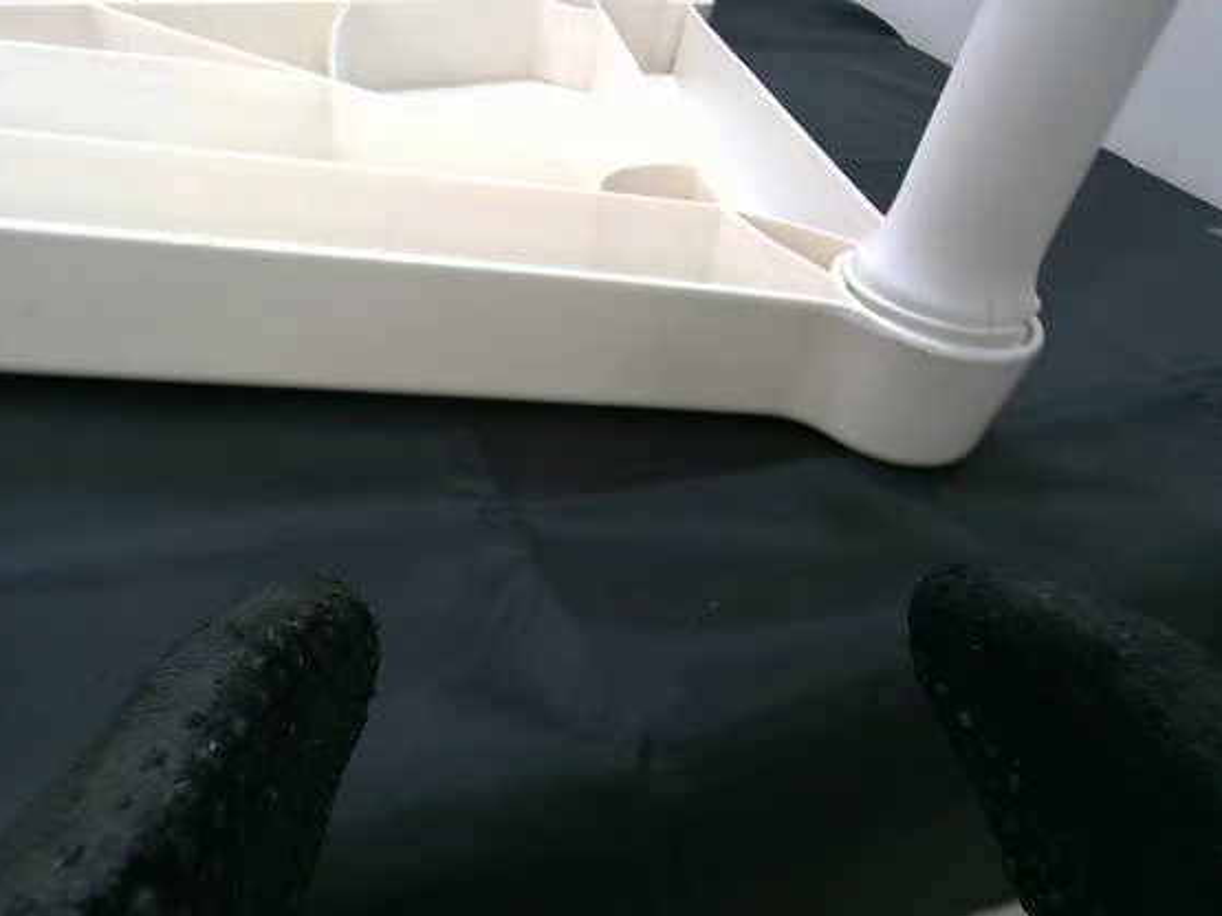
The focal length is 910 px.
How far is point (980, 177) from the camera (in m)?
0.218
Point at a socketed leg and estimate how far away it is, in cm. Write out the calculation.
Location: (998, 155)
Opposite edges: (934, 114), (1082, 181)
Span in the image = √((1082 − 934)² + (181 − 114)²) = 162 px
Actual span ≈ 3.9 cm
Depth = focal length × actual span ÷ span in the image = 910 × 3.9 ÷ 162 = 21.9 cm
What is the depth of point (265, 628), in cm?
7.8
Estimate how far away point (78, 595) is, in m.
0.176
